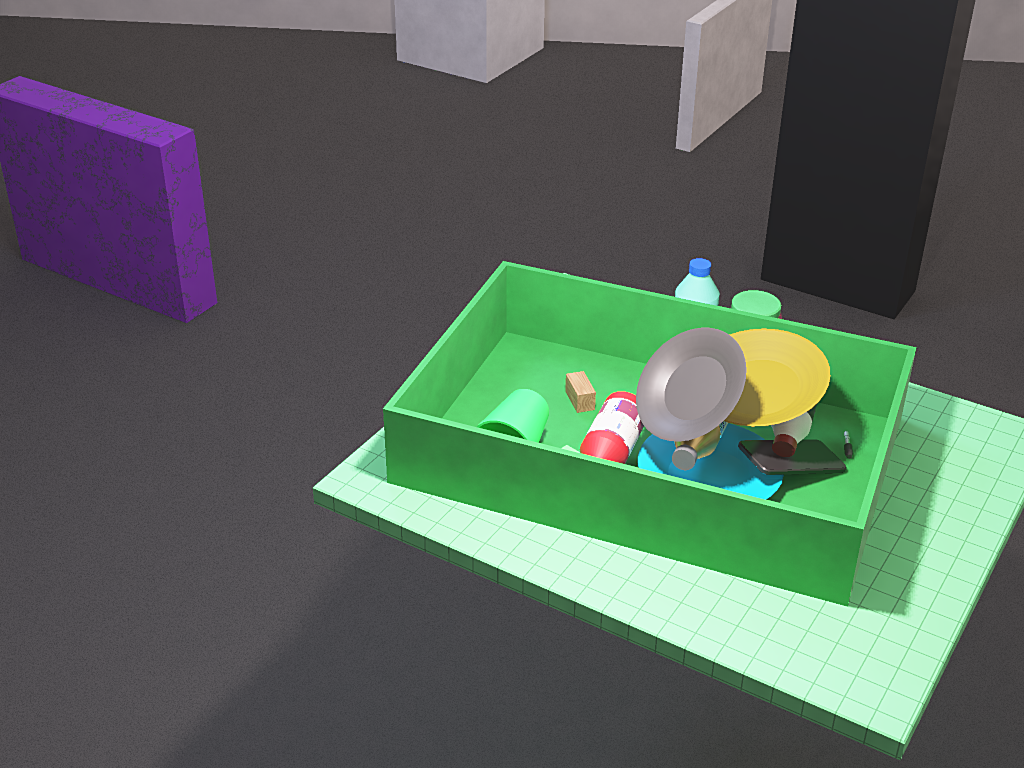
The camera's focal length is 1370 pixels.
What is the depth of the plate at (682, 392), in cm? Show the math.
Actual size: about 15.9 cm
Opposite edges: (647, 428), (735, 340)
Size in pixels = sqrt((735 - 647)^2 + (428 - 340)^2) = 124 px
Distance = focal length * actual size / size in pixels = 1370 * 15.9 / 124 = 175.7 cm
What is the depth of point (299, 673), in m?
2.506
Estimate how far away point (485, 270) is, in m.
3.694
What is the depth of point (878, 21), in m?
3.145
